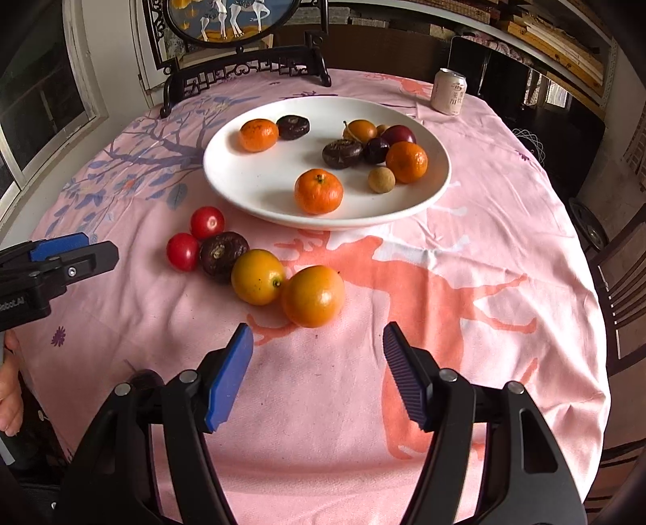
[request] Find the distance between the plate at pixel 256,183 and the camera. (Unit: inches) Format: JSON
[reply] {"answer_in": 9.0}
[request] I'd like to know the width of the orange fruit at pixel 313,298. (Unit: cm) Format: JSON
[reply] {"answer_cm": 3.9}
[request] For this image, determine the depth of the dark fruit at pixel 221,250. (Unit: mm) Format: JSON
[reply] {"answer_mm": 171}
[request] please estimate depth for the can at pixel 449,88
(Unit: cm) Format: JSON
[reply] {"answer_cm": 32.4}
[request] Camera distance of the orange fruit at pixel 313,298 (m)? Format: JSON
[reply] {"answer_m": 0.139}
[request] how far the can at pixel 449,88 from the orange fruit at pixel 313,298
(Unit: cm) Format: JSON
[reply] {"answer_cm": 45.8}
